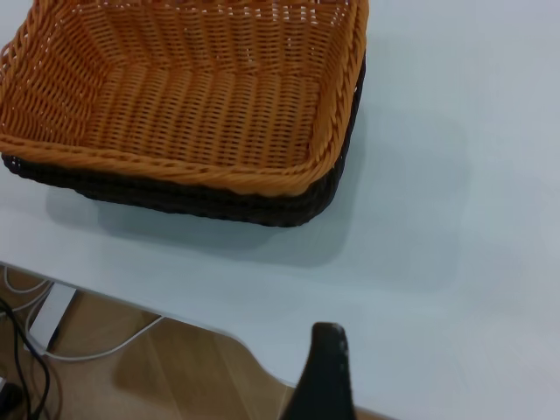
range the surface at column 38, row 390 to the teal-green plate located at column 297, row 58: no teal-green plate in this image
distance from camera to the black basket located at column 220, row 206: 42.2cm
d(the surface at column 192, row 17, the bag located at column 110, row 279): can't see any bag
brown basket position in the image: column 185, row 97
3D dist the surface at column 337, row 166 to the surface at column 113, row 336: 115.0cm
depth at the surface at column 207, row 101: 54.2cm
